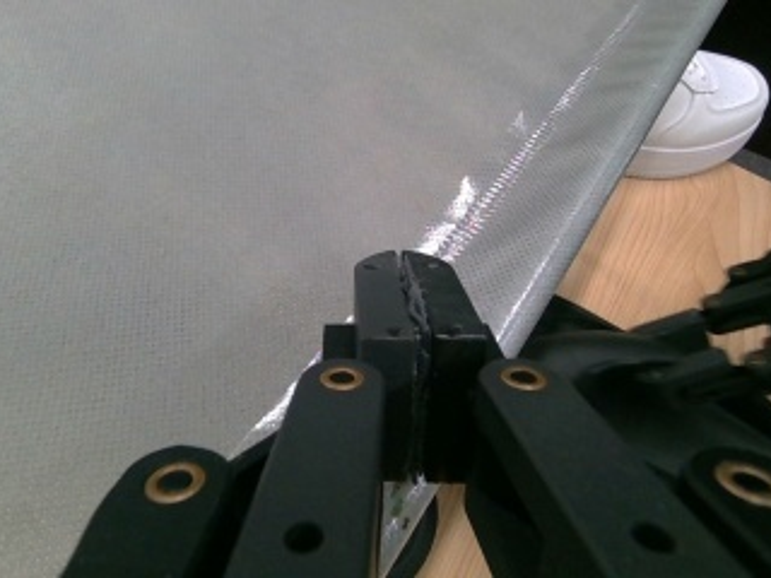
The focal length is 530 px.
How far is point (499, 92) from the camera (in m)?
0.163
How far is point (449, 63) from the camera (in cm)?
16.7
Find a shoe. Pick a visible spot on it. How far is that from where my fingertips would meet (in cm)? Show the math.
Where the fingertips would meet: at (393, 298), depth ≈ 11.2 cm
Shoe: at (709, 114), depth ≈ 39.5 cm
Ahead = object depth − fingertip depth = 39.5 − 11.2 = 28.3 cm
Right of the fingertips ≈ 26.6 cm
Down from the fingertips ≈ -13.5 cm
Distance = √(ahead² + right² + down²) = √(28.3² + 26.6² + (-13.5)²) = 41.1 cm
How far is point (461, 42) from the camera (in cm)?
17.3
